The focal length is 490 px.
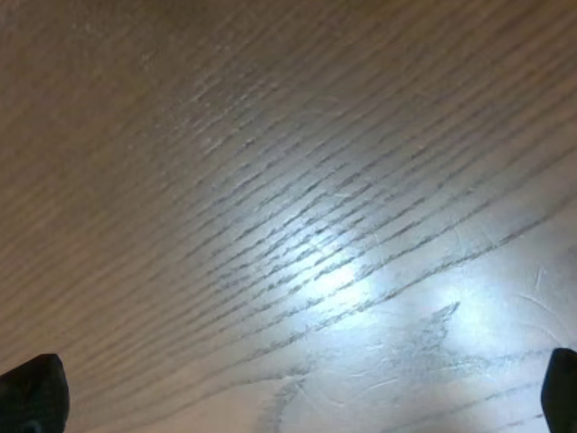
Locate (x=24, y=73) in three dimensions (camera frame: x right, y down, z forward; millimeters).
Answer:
(-92, -50, 170)

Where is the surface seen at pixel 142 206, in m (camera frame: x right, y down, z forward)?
(-0.056, -0.004, 0.188)

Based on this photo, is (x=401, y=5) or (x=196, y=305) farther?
(x=196, y=305)

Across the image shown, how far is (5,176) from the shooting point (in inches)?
7.40

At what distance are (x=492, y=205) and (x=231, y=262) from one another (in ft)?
0.334

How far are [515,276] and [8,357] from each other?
22.8 centimetres

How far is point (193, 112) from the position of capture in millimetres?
170

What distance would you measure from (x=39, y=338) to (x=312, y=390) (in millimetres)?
126

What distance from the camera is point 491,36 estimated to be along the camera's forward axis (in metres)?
0.150

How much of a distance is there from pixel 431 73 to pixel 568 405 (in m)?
0.108

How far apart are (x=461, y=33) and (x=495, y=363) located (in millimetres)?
137

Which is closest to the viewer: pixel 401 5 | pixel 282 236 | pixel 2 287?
pixel 401 5

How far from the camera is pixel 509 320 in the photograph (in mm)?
195

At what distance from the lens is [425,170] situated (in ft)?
0.561

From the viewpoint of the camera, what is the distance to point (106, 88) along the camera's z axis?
0.556 feet

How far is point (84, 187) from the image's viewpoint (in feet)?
0.612

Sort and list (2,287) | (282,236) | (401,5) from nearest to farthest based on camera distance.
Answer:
1. (401,5)
2. (282,236)
3. (2,287)

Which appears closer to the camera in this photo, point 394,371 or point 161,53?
point 161,53

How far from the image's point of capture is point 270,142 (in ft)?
0.564

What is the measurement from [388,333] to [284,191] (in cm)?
7.7

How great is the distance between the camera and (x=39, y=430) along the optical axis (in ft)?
0.285

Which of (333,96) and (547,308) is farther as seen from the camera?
(547,308)

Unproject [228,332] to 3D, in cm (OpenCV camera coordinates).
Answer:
(-2.6, 5.0, 21.0)
